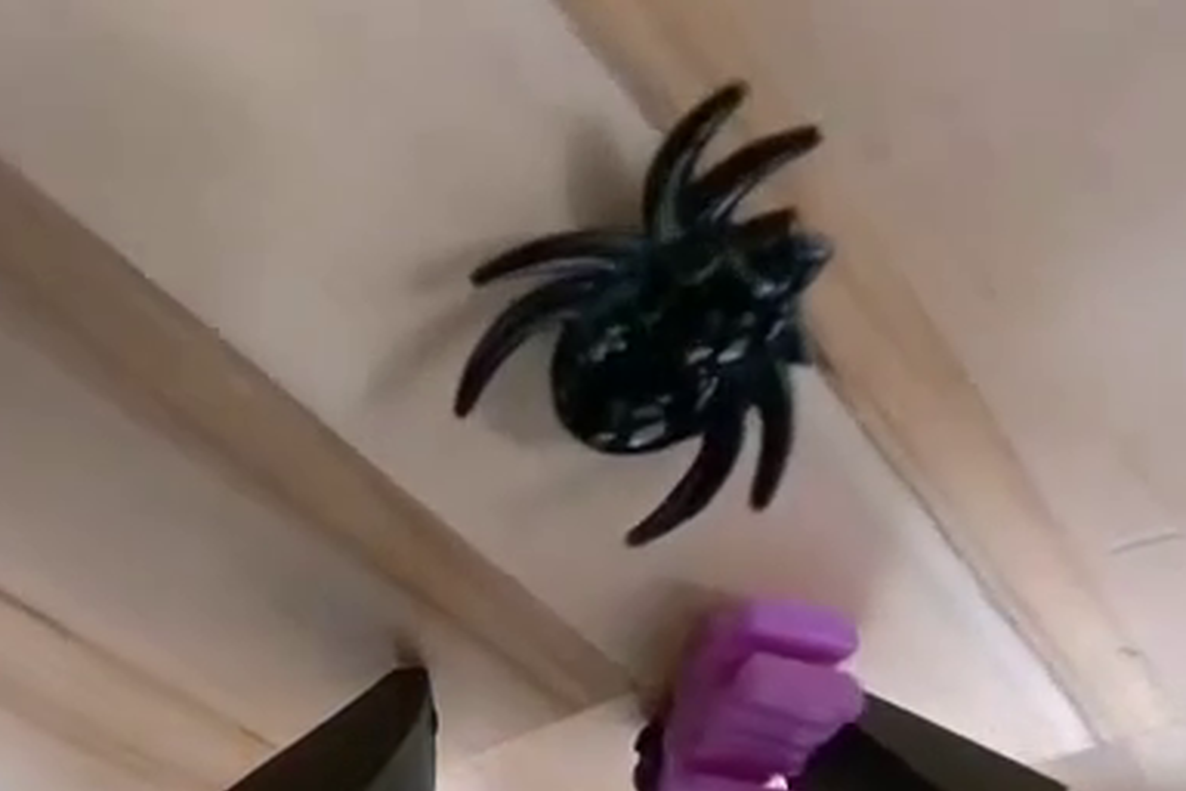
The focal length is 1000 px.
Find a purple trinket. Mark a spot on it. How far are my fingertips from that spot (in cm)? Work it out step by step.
Where the fingertips would meet: at (631, 706), depth ≈ 10.9 cm
Purple trinket: at (752, 718), depth ≈ 9.3 cm
Ahead = object depth - fingertip depth = 9.3 - 10.9 = -1.6 cm
Right of the fingertips ≈ 1.0 cm
Down from the fingertips ≈ -0.2 cm
Total distance = √(ahead² + right² + down²) = √((-1.6)² + 1.0² + (-0.2)²) = 1.9 cm
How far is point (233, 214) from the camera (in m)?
0.065
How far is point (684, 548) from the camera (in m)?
0.087
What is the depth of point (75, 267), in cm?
6.7
